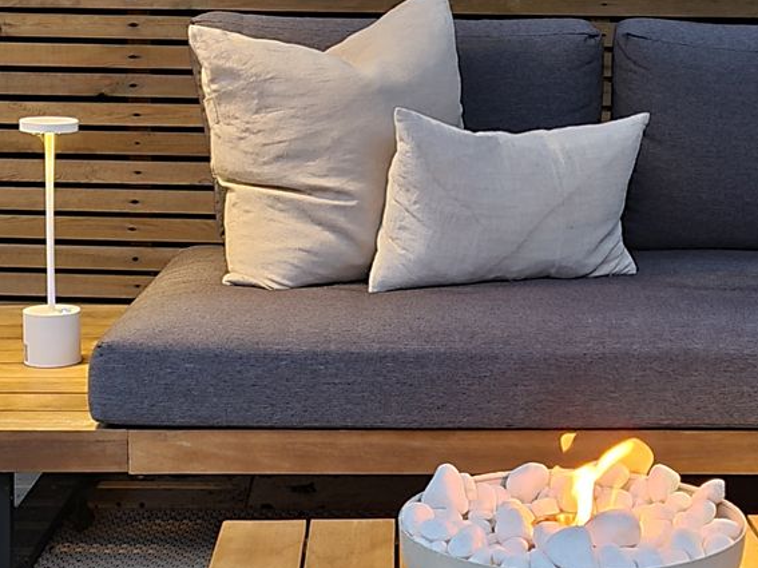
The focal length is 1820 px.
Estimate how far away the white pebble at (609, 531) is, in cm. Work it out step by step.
Edge pixels: (584, 528), (640, 528)
Real size: about 5.1 cm
Size in the image = 640 - 584 = 56 px
Distance = focal length * real size / size in the image = 1820 * 5.1 / 56 = 165.8 cm
